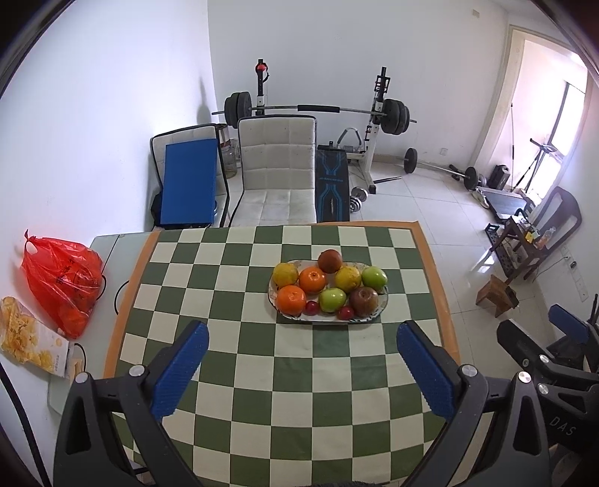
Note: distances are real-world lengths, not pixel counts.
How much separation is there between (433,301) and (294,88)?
2.022 meters

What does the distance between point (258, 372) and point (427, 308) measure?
0.423 m

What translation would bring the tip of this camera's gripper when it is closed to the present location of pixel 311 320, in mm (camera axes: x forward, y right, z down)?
(328, 21, 102)

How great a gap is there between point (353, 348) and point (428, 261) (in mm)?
340

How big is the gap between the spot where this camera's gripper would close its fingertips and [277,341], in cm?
36.0

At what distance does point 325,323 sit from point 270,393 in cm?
18.7

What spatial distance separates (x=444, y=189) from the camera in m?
2.060

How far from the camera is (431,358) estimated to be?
0.242ft

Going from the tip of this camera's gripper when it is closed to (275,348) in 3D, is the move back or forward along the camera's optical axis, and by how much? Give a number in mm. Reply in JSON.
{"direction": "forward", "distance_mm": 314}

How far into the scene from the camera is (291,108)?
5.193 feet

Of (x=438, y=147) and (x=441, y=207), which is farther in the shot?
(x=438, y=147)

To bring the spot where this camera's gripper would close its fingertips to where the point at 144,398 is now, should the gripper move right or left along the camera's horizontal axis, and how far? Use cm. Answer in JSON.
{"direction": "left", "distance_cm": 5.1}

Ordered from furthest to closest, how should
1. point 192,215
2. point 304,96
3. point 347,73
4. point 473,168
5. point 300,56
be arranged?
point 473,168 > point 304,96 > point 347,73 > point 300,56 > point 192,215

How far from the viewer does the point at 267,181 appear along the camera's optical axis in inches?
47.01

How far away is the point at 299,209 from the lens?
3.708 feet

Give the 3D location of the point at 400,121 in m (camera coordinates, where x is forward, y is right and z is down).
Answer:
(1.467, 0.782, -1.046)

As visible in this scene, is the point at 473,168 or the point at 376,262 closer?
the point at 376,262

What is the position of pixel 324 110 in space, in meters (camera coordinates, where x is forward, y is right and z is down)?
(1.542, 0.178, -1.126)

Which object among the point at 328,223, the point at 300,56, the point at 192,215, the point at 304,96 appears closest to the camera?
the point at 328,223

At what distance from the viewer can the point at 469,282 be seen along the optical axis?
1.356 meters

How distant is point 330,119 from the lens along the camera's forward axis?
6.223 feet

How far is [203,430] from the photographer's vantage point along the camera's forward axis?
0.324 meters

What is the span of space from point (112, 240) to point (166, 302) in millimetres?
396

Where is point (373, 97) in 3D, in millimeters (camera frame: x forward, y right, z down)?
(1707, 670, -1461)

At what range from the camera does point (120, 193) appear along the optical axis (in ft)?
2.513

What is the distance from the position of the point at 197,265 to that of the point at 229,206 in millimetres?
747

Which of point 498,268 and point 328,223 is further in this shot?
point 498,268
